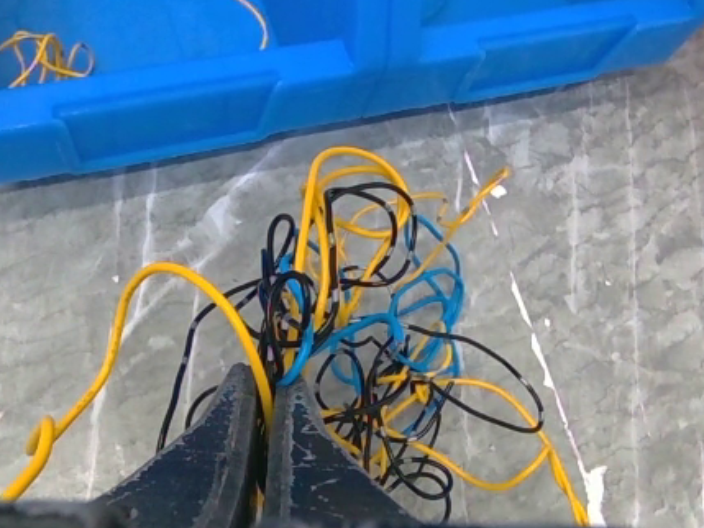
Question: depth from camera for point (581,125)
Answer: ~13.4in

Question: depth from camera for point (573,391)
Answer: ~11.2in

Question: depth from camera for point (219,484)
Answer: ~3.3in

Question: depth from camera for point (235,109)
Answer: ~9.7in

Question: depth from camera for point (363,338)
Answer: ~10.2in

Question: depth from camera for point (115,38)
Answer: ~11.4in

